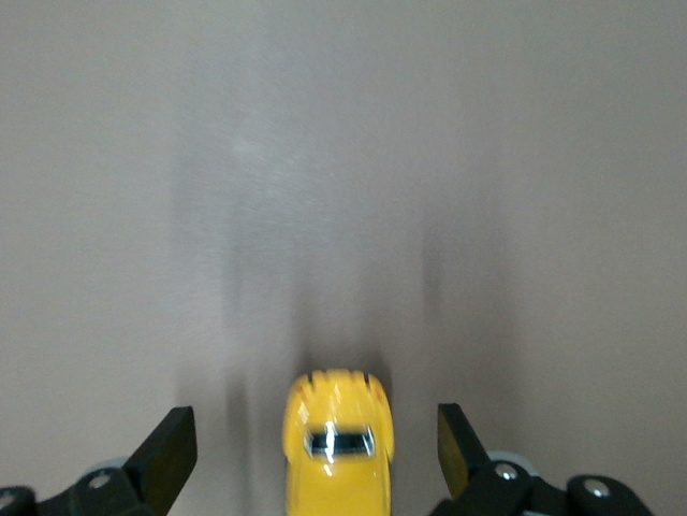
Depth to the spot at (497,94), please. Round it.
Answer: About 20 cm
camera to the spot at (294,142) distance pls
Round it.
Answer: About 20 cm
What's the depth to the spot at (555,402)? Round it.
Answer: About 19 cm
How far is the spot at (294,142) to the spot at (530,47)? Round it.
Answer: About 13 cm
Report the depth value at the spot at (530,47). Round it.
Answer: About 20 cm
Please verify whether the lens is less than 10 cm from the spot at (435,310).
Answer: No
